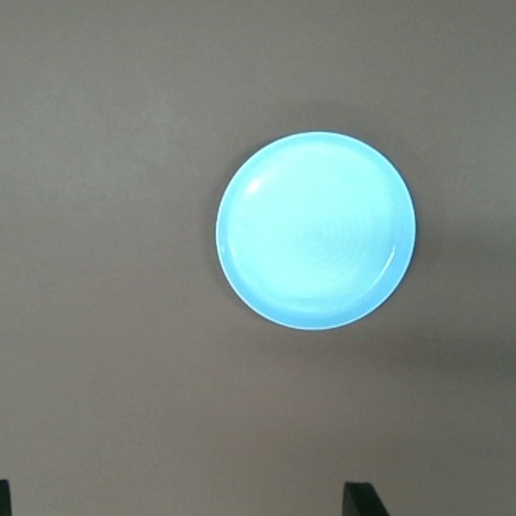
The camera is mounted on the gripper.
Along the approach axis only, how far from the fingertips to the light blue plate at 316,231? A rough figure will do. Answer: 0.39 metres
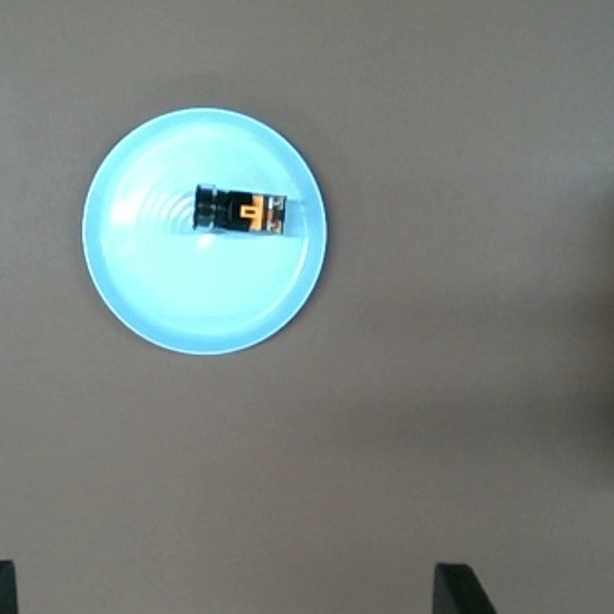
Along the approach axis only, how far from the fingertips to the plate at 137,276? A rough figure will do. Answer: 0.40 metres
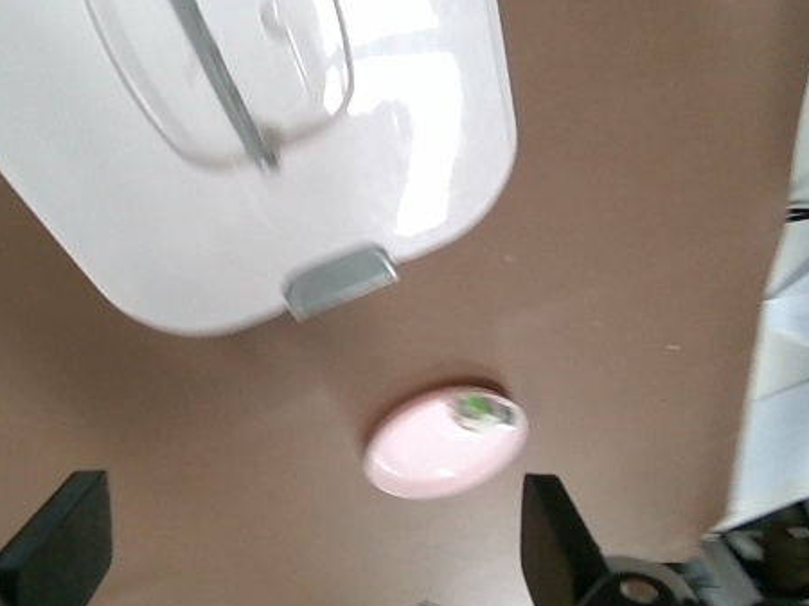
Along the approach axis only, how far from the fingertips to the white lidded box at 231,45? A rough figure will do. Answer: 0.15 metres
